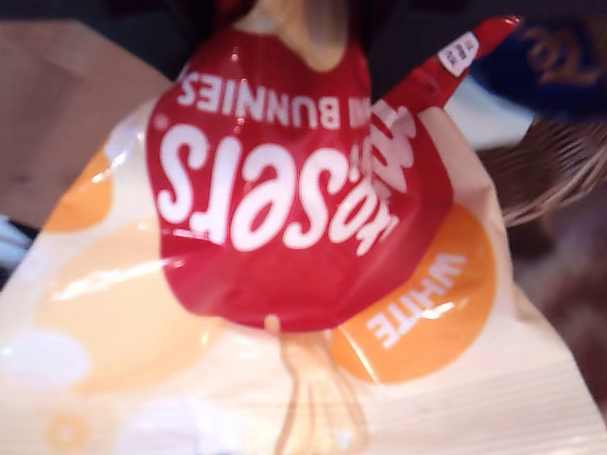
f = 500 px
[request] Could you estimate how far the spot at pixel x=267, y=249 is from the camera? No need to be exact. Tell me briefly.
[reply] Close to 4 in.
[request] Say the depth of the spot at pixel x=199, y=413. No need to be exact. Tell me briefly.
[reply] It's about 4 in away.
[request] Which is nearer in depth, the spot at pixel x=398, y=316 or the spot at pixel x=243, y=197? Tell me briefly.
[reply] Looks like the spot at pixel x=243, y=197.
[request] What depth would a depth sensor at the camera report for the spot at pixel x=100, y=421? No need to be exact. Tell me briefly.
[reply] The spot at pixel x=100, y=421 sits about 4 in away.
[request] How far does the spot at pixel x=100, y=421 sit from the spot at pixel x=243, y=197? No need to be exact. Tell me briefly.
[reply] Straight line: 2 in.
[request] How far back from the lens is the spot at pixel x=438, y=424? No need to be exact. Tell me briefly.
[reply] The spot at pixel x=438, y=424 sits about 4 in away.
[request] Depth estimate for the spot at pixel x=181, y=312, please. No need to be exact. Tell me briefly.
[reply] The depth is 4 in.
